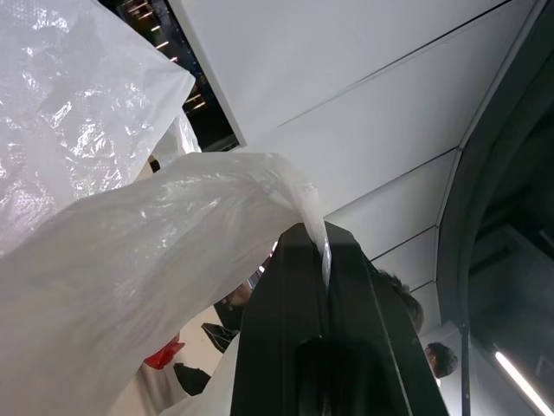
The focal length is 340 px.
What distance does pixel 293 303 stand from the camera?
0.207ft

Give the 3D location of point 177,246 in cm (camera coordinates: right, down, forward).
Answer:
(-3.3, 1.2, 11.2)

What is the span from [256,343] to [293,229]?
28 millimetres

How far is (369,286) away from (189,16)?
1.13 m

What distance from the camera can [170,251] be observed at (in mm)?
113

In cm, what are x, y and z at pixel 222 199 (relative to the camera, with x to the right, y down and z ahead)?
(-1.7, -0.3, 10.7)

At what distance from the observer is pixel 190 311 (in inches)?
4.87

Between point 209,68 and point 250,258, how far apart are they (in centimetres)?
116.9

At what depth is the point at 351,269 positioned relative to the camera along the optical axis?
2.66 inches

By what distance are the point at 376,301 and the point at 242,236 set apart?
5.5 cm

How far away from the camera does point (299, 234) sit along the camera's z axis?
77mm

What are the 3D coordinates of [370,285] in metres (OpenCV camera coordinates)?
(0.018, 0.015, 0.065)

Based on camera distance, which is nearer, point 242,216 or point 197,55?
point 242,216

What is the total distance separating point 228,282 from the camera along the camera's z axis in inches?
4.65

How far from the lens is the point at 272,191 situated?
99mm

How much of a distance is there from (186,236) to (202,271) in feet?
0.04

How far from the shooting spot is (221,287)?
0.12 m

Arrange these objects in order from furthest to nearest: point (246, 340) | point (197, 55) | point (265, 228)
1. point (197, 55)
2. point (265, 228)
3. point (246, 340)

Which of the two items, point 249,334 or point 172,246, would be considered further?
point 172,246

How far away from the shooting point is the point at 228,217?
108 millimetres

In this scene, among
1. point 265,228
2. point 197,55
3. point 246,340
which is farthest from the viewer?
point 197,55
